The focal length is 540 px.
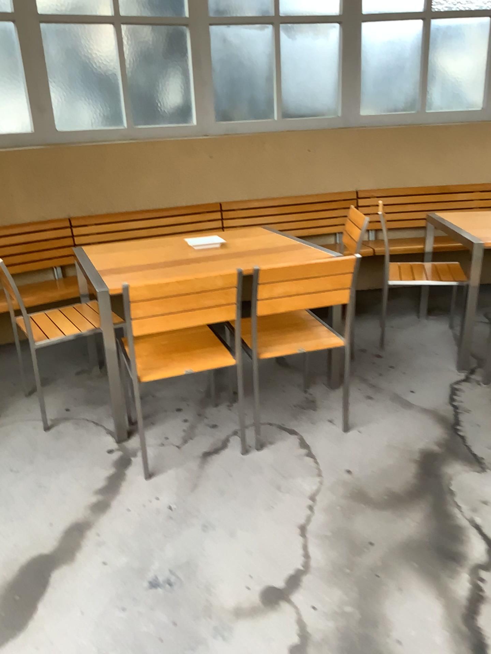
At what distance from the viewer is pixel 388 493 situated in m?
2.10

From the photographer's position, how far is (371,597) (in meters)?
1.64

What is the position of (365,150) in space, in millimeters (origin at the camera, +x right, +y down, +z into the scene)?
(937, -1308, 4195)

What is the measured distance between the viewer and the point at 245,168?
4051 millimetres

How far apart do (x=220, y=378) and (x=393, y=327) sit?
1387 millimetres

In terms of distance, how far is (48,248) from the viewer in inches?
141

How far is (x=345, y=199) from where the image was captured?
421cm

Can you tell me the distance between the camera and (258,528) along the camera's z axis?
1.95 meters

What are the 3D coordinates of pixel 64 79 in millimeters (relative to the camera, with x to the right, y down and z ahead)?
(-1181, -1576, 3553)

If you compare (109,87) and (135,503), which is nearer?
(135,503)

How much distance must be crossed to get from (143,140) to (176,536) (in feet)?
9.15

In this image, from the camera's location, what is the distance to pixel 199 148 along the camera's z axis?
3924mm

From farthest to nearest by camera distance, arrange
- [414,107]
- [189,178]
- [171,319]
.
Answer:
[414,107], [189,178], [171,319]

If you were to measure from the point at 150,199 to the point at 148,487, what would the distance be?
2.29 m

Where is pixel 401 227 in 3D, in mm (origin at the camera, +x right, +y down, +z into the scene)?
(1207, -711, 4172)

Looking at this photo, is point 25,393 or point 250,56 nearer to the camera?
point 25,393

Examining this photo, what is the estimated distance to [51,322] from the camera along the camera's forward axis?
9.18 feet

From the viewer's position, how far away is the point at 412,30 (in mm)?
4027

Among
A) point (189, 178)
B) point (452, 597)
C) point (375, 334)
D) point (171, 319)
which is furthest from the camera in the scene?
point (189, 178)

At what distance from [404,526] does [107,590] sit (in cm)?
103

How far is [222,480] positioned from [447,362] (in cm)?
164

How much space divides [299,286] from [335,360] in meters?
1.06

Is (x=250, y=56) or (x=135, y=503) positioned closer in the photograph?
(x=135, y=503)
